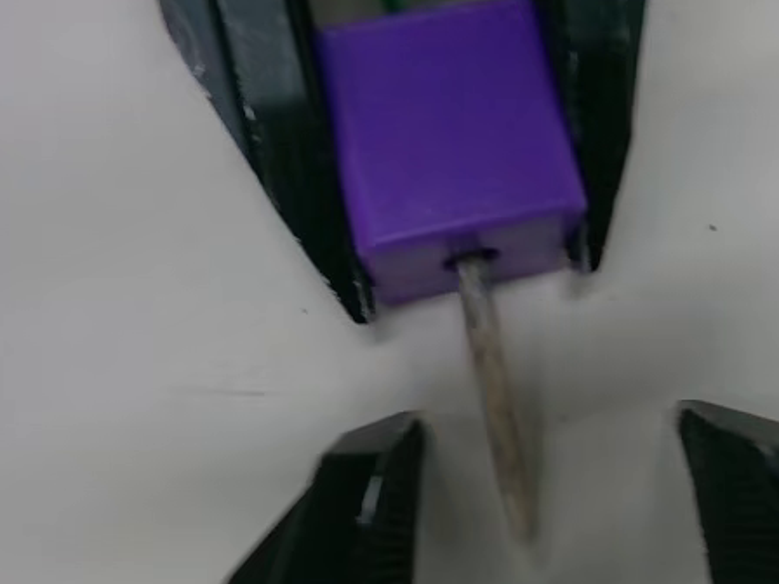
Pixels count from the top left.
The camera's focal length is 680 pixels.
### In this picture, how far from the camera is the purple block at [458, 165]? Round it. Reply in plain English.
Looks like 8 cm.

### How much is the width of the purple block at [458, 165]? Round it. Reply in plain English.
It's about 3 cm across.

